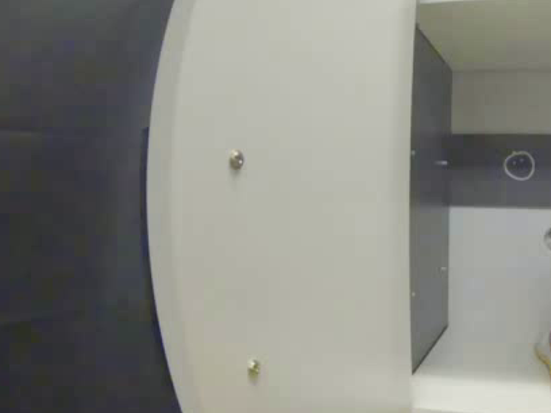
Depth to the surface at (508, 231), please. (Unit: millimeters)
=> 443
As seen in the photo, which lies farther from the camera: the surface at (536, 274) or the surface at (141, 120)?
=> surface at (141, 120)
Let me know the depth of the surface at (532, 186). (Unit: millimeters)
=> 423
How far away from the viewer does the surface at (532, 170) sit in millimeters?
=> 422
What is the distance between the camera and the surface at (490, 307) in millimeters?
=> 457
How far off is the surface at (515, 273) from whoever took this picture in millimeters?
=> 440
